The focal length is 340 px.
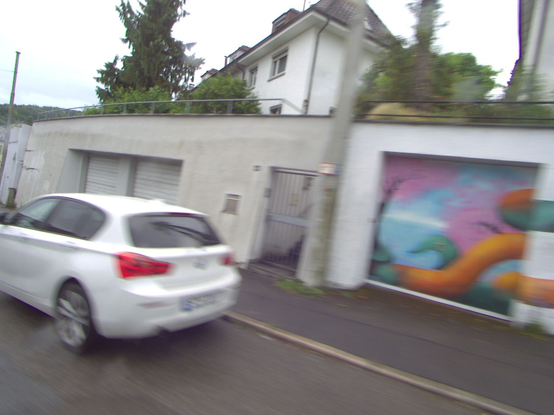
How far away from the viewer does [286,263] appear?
748 cm

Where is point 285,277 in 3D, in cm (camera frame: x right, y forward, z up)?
(16, 662, -131)

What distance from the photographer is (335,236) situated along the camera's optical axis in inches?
252

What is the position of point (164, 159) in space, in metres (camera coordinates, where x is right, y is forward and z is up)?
(-3.09, 9.34, 1.26)

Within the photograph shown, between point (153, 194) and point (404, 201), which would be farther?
point (153, 194)

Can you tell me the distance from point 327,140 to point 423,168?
1.82 metres

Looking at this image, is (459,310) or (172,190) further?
(172,190)

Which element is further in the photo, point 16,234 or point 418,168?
point 418,168

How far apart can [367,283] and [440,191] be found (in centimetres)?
205

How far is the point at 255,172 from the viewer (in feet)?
24.8

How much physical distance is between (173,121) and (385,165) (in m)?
5.79

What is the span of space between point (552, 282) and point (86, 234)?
6.04 meters

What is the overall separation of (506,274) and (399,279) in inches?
63.3

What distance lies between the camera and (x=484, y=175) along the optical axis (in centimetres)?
576

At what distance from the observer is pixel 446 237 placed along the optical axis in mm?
5974

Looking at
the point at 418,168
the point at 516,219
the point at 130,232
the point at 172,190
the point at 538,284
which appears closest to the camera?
the point at 130,232

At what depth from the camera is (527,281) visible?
506cm

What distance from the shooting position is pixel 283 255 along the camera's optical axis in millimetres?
8292

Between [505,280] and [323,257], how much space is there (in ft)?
9.41

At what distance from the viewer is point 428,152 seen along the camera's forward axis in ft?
19.4

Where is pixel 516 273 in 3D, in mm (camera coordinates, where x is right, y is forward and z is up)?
(3747, 5463, -994)

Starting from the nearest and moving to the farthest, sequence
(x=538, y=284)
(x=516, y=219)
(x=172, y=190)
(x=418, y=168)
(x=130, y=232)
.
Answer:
(x=130, y=232) → (x=538, y=284) → (x=516, y=219) → (x=418, y=168) → (x=172, y=190)

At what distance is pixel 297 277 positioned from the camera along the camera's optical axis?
260 inches
